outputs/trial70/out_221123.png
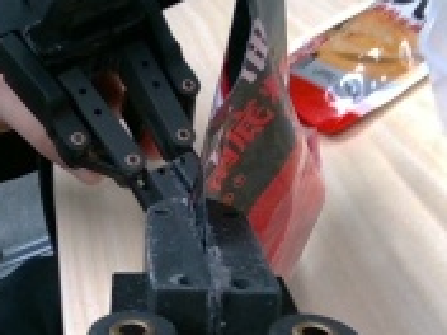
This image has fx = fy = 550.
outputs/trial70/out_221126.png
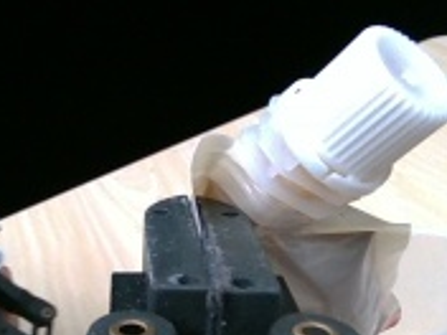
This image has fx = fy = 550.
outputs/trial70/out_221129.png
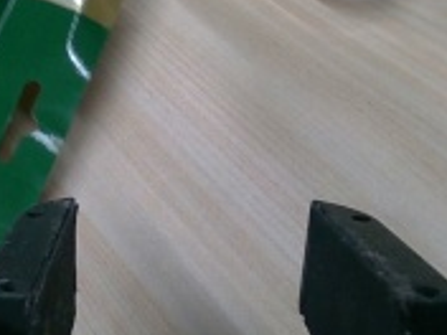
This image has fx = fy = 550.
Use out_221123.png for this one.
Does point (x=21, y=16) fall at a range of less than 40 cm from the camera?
yes
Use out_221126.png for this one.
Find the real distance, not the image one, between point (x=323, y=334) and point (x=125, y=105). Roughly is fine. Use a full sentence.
In the real scene, point (x=323, y=334) and point (x=125, y=105) are separated by 98 cm, point to point.
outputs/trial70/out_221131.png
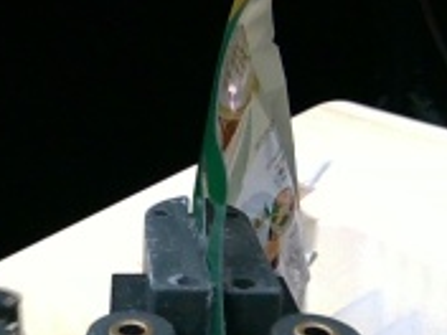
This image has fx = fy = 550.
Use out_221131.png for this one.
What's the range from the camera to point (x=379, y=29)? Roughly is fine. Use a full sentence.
Point (x=379, y=29) has a depth from the camera of 152 cm.
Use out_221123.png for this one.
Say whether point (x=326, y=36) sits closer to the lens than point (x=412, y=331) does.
no
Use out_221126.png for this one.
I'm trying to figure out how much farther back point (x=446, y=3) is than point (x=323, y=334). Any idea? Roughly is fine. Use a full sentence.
Relative to the camera, point (x=446, y=3) is deeper than point (x=323, y=334) by 123 cm.
